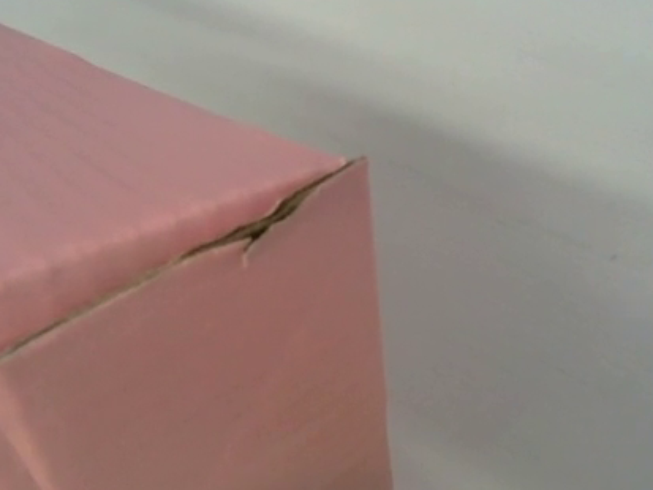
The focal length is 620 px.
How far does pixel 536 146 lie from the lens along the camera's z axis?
0.323 metres

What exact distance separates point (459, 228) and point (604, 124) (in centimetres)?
9.5

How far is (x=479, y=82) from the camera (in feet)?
1.139

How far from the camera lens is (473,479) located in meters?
0.250

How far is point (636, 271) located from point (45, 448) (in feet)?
0.926

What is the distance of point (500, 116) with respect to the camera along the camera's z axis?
1.099 feet

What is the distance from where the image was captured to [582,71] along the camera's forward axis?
1.121ft

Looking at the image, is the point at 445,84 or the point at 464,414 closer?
the point at 464,414

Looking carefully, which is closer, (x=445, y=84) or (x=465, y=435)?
(x=465, y=435)

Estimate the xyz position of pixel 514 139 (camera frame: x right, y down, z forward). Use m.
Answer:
(0.096, -0.053, 0.327)

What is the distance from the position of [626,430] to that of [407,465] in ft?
0.297

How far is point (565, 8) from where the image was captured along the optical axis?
14.34 inches

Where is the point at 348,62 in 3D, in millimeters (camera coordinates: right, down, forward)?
(12, -105, 367)

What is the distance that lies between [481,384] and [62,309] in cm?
23.7

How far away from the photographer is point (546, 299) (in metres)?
0.283

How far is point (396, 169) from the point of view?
1.072 ft

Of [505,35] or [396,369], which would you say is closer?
[396,369]

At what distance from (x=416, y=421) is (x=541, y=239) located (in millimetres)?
106

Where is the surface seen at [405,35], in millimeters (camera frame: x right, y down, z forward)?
(45, -121, 371)

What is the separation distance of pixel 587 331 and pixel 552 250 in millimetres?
42

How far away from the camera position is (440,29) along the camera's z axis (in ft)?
1.212
